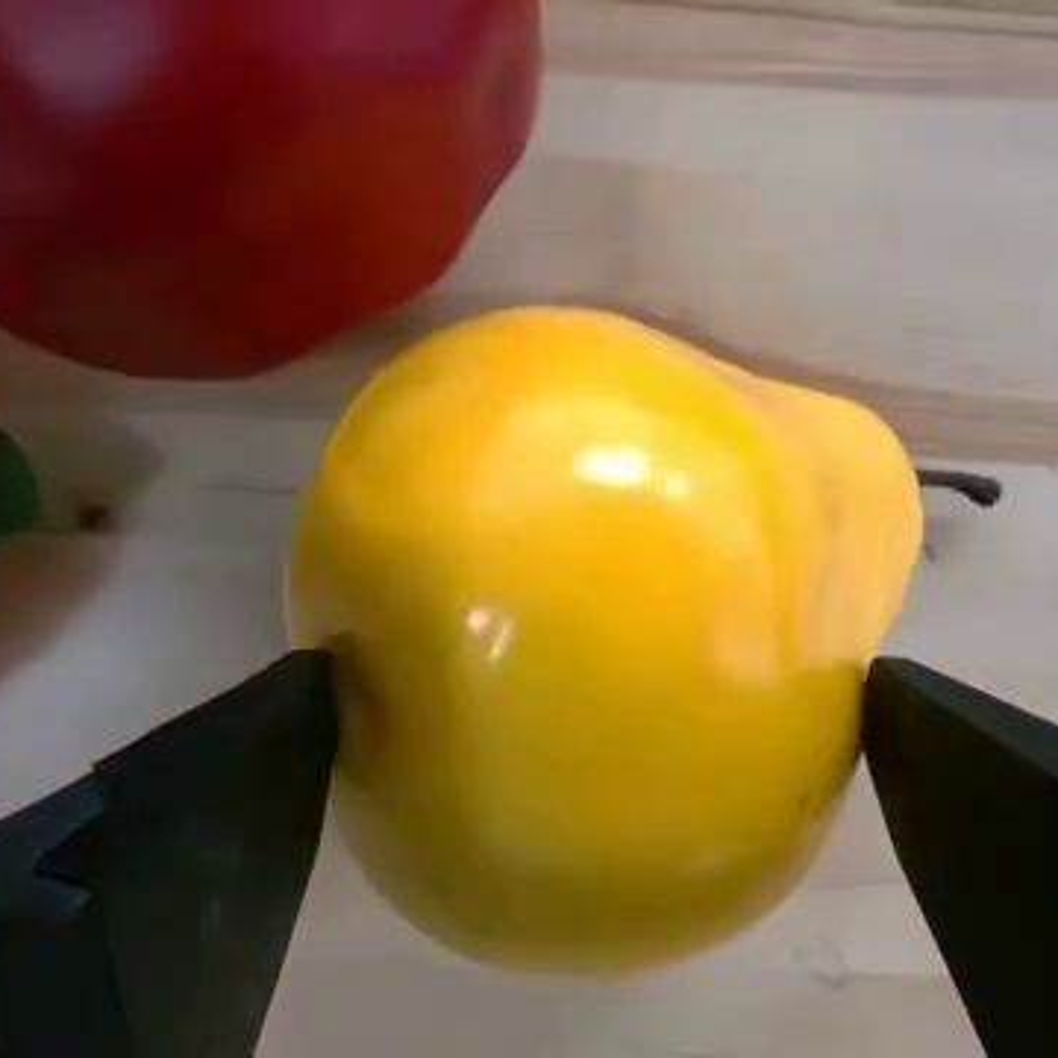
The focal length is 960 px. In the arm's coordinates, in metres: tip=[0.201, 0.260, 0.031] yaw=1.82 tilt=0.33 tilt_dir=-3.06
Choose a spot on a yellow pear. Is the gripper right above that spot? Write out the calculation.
Yellow pear: at (615, 527)
Where the gripper would land: (620, 702)
Error right in the image ≈ -0.003 m
Error up in the image ≈ 0.020 m
Image right, in the arm's axes = (cos(yaw), sin(yaw)) = (cos(1.82), sin(1.82)) = (-0.247, 0.969)
Image up, in the arm's axes = (-sin(yaw), cos(yaw)) = (-0.969, -0.247)
Move = error right × image right + error up × image up = -0.003 × (-0.247, 0.969) + 0.020 × (-0.969, -0.247) = (-0.019, -0.008) m
Target = tip + move = (0.201, 0.260) + (-0.019, -0.008) = (0.182, 0.252) m
Distance to move = √((-0.019)² + (-0.008)²) = 0.021 m
Lined up (within 0.02 m)? 0.021 ≥ 0.02, so no
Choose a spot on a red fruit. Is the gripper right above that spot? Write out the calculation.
Red fruit: at (177, 177)
Where the gripper would land: (620, 702)
Error right in the image ≈ -0.043 m
Error up in the image ≈ 0.053 m
Image right, in the arm's axes = (cos(yaw), sin(yaw)) = (cos(1.82), sin(1.82)) = (-0.247, 0.969)
Image up, in the arm's axes = (-sin(yaw), cos(yaw)) = (-0.969, -0.247)
Move = error right × image right + error up × image up = -0.043 × (-0.247, 0.969) + 0.053 × (-0.969, -0.247) = (-0.041, -0.055) m
Target = tip + move = (0.201, 0.260) + (-0.041, -0.055) = (0.160, 0.205) m
Distance to move = √((-0.041)² + (-0.055)²) = 0.069 m
Lined up (within 0.02 m)? 0.069 ≥ 0.02, so no
